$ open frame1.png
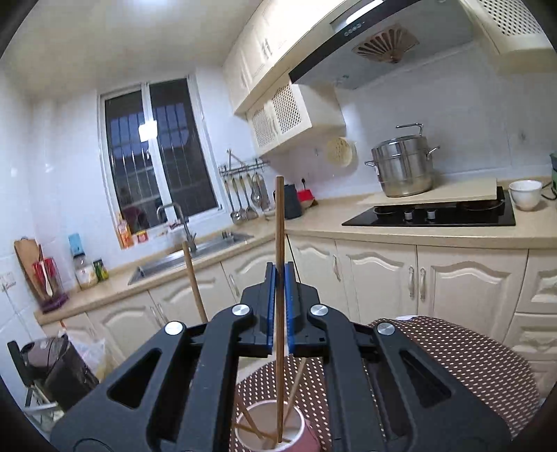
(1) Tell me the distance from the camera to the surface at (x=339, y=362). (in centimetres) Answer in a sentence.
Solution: The surface at (x=339, y=362) is at a depth of 5.1 centimeters.
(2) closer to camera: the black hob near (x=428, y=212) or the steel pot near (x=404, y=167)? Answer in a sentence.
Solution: Checking the black hob near (x=428, y=212) against the steel pot near (x=404, y=167), the one with less depth is the black hob.
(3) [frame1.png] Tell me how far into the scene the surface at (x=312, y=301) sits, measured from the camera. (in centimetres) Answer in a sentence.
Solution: The camera's distance to the surface at (x=312, y=301) comes out to 8.4 centimeters.
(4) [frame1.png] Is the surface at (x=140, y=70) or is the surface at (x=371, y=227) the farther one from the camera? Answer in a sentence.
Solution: Of the surface at (x=140, y=70) and the surface at (x=371, y=227), the more distant from the viewpoint is the surface at (x=140, y=70).
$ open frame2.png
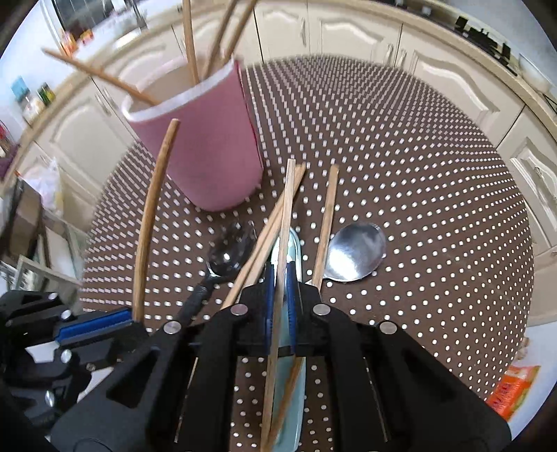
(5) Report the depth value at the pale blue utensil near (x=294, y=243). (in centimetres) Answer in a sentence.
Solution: The camera sees the pale blue utensil near (x=294, y=243) at a depth of 14.8 centimeters.
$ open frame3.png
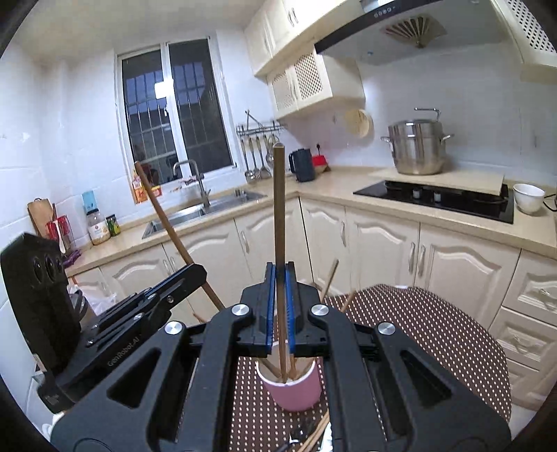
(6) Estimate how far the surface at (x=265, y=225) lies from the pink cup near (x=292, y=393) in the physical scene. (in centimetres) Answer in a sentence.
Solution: The pink cup near (x=292, y=393) and the surface at (x=265, y=225) sit about 106.1 centimeters from each other.
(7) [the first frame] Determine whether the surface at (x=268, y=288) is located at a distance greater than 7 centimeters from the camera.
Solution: Yes
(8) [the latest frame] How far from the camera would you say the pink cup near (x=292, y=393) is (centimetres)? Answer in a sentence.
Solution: The z-distance from the camera to the pink cup near (x=292, y=393) is 20.0 centimeters.
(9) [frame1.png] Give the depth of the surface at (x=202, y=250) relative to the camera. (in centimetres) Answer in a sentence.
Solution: The camera sees the surface at (x=202, y=250) at a depth of 125.5 centimeters.
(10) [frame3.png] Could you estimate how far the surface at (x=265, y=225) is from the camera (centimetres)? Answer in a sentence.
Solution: Seen from the camera, the surface at (x=265, y=225) lies at a depth of 124.3 centimeters.
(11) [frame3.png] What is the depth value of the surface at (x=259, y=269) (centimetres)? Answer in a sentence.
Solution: Along the camera's viewing axis, the surface at (x=259, y=269) is 127.9 centimeters out.
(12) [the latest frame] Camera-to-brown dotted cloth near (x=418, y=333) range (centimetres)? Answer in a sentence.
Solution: Looking through the camera, the brown dotted cloth near (x=418, y=333) is about 30.0 centimeters away.
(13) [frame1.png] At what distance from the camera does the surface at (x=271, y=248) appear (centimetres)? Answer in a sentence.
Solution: The surface at (x=271, y=248) sits 122.3 centimeters from the camera.
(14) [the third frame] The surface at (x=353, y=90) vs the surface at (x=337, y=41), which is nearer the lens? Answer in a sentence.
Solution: From the camera's viewpoint, the closer of the surface at (x=353, y=90) and the surface at (x=337, y=41) is the surface at (x=337, y=41).
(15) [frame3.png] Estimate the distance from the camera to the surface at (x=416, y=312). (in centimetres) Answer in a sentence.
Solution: The distance from the camera to the surface at (x=416, y=312) is 35.3 centimeters.
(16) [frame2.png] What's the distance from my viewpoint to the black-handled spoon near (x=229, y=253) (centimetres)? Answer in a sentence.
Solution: Looking through the camera, the black-handled spoon near (x=229, y=253) is about 15.3 centimeters away.
